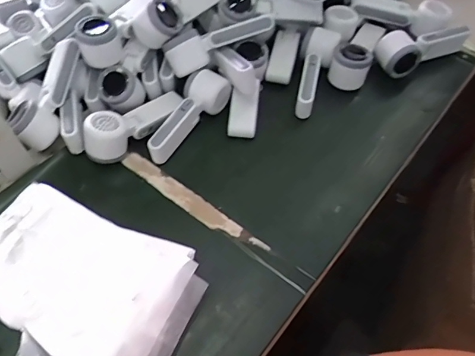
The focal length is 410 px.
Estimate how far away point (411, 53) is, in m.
0.66
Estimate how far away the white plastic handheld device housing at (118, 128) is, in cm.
61.0
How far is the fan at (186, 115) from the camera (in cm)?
62.1
